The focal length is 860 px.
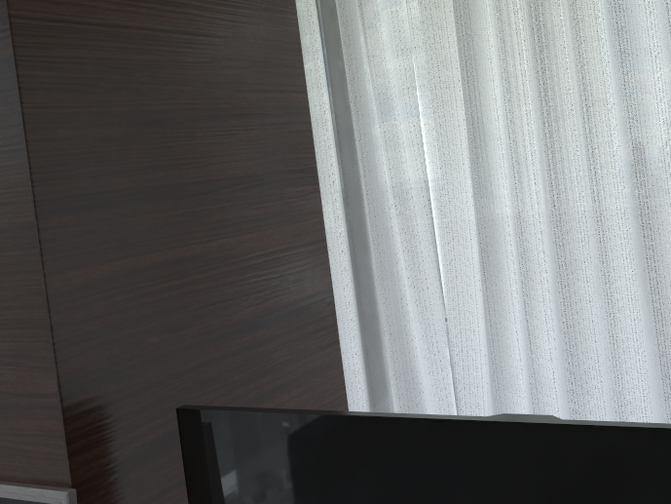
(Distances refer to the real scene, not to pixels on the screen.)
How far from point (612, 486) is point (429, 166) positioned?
1.68 meters

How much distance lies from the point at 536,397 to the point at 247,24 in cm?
142

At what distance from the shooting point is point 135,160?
158 centimetres

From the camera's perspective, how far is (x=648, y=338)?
2398 millimetres

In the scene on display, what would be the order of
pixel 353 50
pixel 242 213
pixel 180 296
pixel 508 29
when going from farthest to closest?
pixel 353 50
pixel 508 29
pixel 242 213
pixel 180 296

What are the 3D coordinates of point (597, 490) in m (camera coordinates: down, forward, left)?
(0.30, 1.11, -0.34)

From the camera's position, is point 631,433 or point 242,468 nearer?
point 631,433

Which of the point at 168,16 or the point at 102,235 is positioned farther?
the point at 168,16

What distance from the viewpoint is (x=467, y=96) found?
8.21 ft

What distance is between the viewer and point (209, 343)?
1.72 meters

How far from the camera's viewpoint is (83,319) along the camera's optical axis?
4.82 ft

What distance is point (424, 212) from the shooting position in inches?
107

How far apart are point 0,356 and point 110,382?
0.18 m

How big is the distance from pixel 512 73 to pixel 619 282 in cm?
68

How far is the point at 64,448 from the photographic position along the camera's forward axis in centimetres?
144

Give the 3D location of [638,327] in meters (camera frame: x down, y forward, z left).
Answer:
(0.22, 2.44, -0.87)

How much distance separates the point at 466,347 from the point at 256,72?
1.24 m

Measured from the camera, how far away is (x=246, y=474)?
4.71 feet

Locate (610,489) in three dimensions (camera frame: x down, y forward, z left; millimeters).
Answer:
(301, 1103, -349)

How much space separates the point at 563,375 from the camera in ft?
8.29

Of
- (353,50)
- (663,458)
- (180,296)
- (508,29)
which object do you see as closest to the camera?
(663,458)

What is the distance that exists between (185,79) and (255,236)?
14.3 inches

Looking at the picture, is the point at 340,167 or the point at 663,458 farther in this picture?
the point at 340,167
